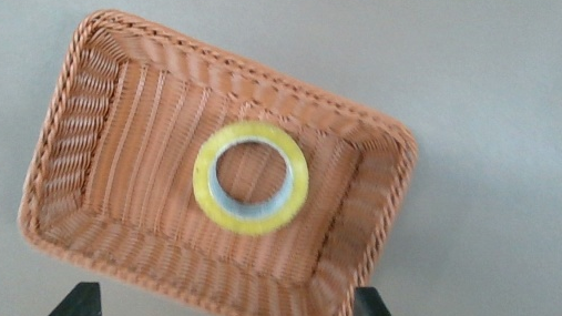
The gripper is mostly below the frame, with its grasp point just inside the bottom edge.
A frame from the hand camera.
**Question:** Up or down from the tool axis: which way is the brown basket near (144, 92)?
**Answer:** up

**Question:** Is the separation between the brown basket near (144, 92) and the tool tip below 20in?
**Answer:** yep

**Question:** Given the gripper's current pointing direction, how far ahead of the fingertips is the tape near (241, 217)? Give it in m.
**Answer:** 0.256m

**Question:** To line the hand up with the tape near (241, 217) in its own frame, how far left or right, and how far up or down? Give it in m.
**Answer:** left: 0.004m, down: 0.029m

